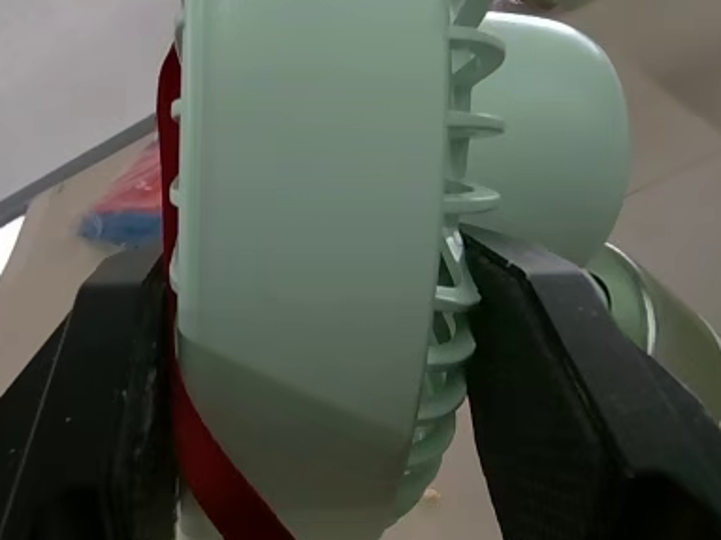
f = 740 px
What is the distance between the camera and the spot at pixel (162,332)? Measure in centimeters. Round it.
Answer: 7
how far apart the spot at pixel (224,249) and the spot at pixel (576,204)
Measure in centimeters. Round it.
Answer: 7
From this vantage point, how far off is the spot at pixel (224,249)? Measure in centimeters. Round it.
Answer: 6
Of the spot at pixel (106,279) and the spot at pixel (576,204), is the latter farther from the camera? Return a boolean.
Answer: True
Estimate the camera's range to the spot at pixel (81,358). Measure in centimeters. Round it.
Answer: 6
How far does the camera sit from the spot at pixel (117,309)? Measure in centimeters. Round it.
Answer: 7
